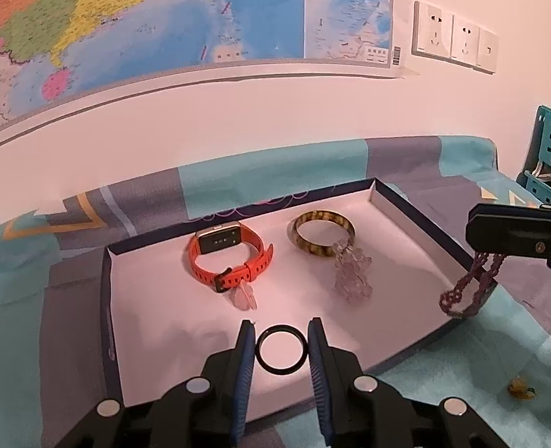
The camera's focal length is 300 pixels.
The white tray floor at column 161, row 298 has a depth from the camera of twenty-three centimetres.
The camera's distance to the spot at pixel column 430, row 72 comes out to thirty-nine centimetres.
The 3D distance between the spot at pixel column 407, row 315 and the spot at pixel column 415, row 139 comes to thirty-three centimetres.
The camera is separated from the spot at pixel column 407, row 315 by twenty-two centimetres.
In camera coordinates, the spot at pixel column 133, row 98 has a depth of twenty-seven centimetres.
